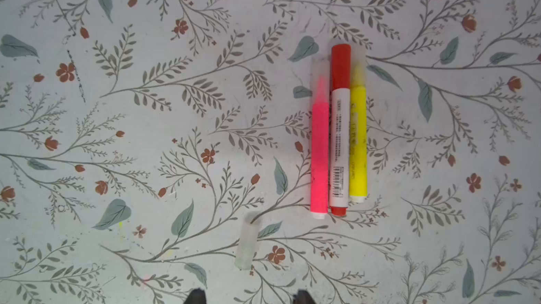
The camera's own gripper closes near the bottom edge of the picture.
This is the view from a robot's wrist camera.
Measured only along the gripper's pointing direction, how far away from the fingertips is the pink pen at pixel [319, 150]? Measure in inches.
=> 5.1
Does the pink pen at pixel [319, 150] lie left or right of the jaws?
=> right
